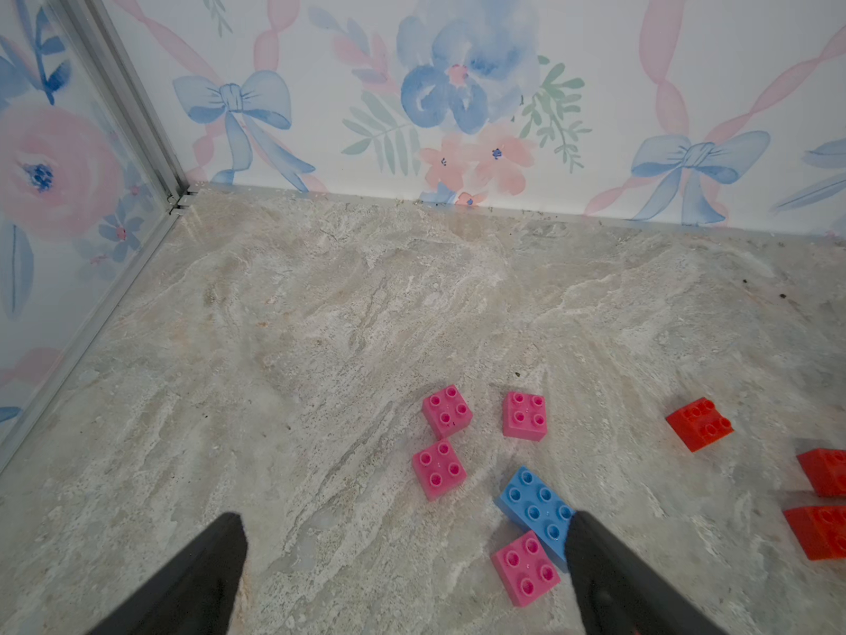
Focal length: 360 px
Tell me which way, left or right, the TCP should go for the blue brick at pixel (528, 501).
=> The blue brick at pixel (528, 501)? right.
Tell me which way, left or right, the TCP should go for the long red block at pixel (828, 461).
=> The long red block at pixel (828, 461)? right.
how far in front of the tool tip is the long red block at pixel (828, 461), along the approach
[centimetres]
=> Approx. 14.6 cm.
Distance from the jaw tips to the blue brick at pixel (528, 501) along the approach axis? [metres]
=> Roughly 0.116 m ahead of the tips.
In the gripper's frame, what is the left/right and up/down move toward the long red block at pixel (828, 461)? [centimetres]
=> Move 34.1 cm right and 13.5 cm down.
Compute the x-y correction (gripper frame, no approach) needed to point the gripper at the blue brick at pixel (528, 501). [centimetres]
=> Shift 9.0 cm right and 14.1 cm down.
